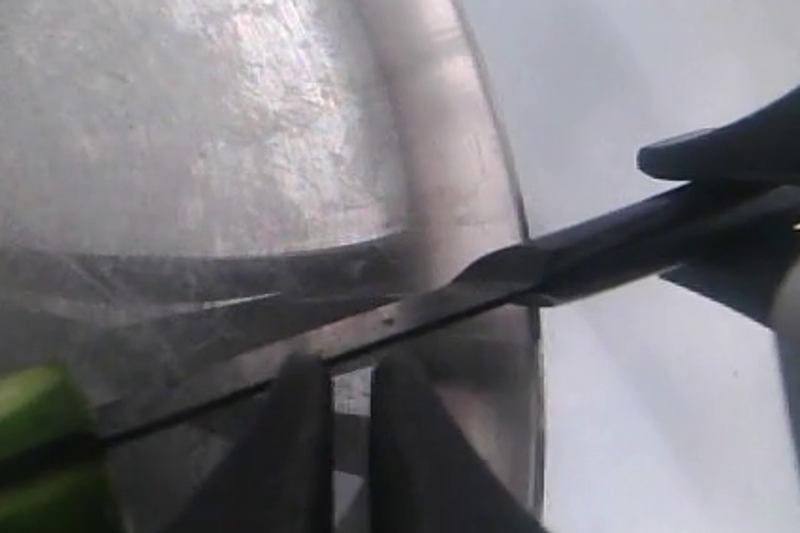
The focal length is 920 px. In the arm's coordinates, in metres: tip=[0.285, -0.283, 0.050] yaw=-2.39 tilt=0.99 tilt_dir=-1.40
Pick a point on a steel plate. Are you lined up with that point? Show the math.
Steel plate: pixel (482, 144)
Spot straight below the gripper: (228, 447)
Gap right in the image ≈ 0.059 m
Gap up in the image ≈ 0.068 m
Image right, in the arm's axes = (cos(yaw), sin(yaw)) = (cos(-2.39), sin(-2.39)) = (-0.731, -0.683)
Image up, in the arm's axes = (-sin(yaw), cos(yaw)) = (0.683, -0.731)
Move = gap right × image right + gap up × image up = 0.059 × (-0.731, -0.683) + 0.068 × (0.683, -0.731) = (0.003, -0.090) m
Target = tip + move = (0.285, -0.283) + (0.003, -0.090) = (0.288, -0.373) m
Distance to move = √(0.003² + (-0.090)²) = 0.090 m
Lined up (within 0.02 m)? 0.090 ≥ 0.02, so no
